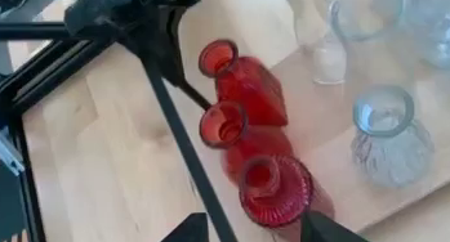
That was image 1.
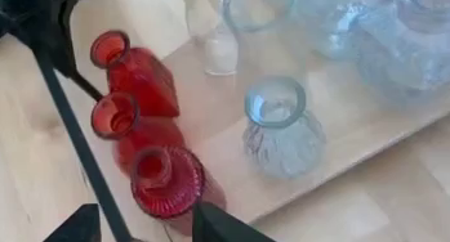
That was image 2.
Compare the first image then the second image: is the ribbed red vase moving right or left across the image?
left
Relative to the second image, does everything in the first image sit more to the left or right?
right
